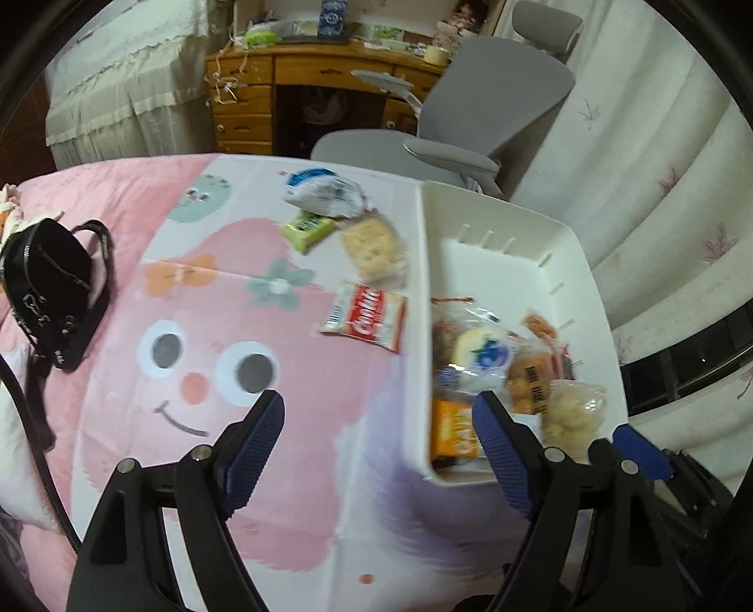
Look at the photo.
1. Which direction of camera yaw, left or right, would take the pale puff bag located at x=572, y=410 farther from the middle of the image?
Left.
2. From the camera's view, the space between the blueberry bun and the cracker pack lies on which side of the cracker pack, left or right?
Right.
3. When handing tools across in bottom-to-top image order, which of the blueberry bun or the cracker pack passes over last?
The cracker pack.
